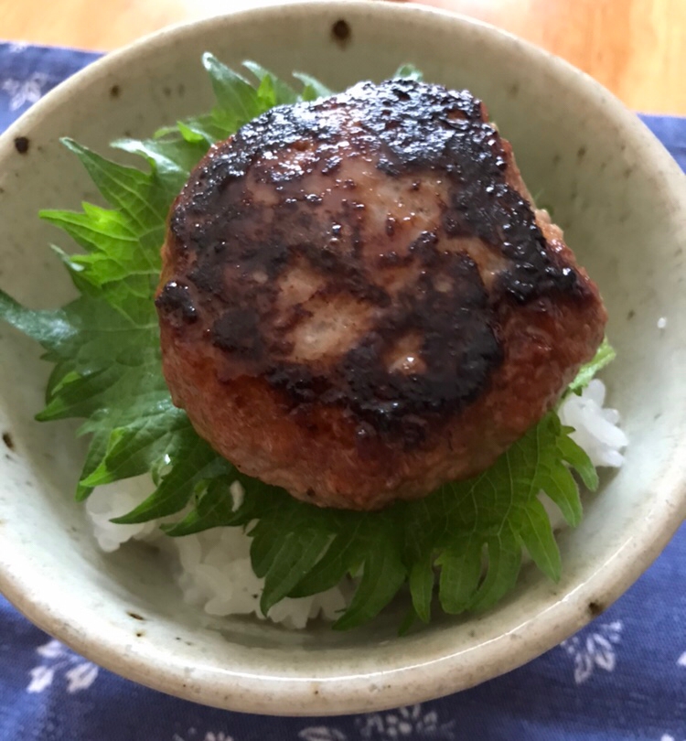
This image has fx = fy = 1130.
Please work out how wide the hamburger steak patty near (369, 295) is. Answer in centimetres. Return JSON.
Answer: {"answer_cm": 8.0}
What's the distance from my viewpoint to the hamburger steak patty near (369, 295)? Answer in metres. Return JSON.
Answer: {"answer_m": 0.204}
